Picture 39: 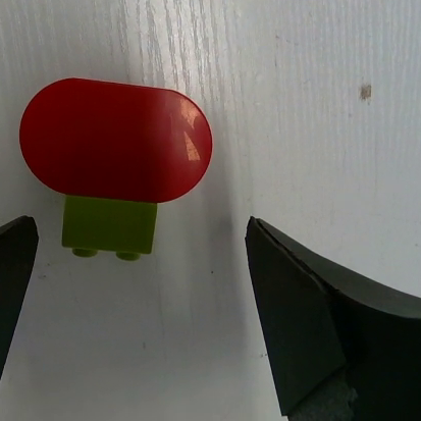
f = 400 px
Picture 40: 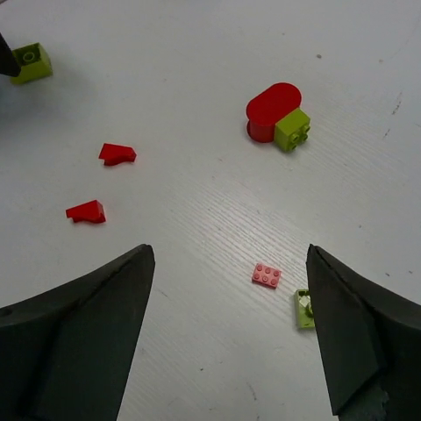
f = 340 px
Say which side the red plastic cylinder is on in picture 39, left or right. left
